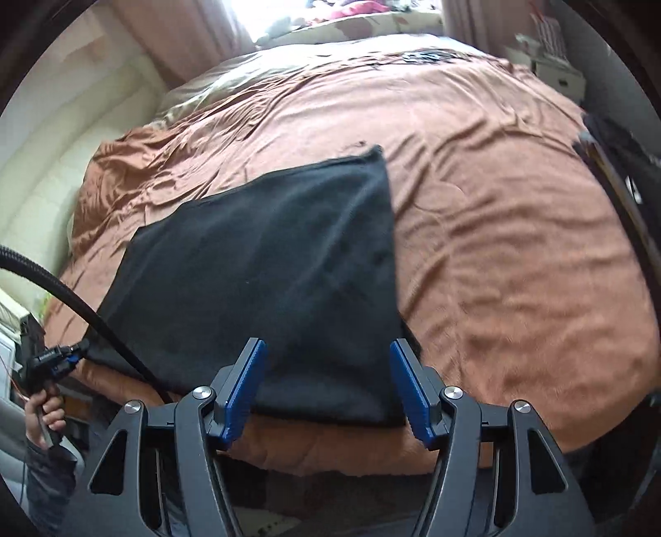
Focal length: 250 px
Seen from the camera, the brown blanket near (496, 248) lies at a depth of 202 millimetres.
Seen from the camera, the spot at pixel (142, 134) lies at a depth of 737 millimetres.
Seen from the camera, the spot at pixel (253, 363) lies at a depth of 101 millimetres.
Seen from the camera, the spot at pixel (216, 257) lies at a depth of 304 millimetres.
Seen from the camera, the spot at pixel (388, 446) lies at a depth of 148 millimetres.
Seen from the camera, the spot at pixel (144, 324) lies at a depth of 288 millimetres.
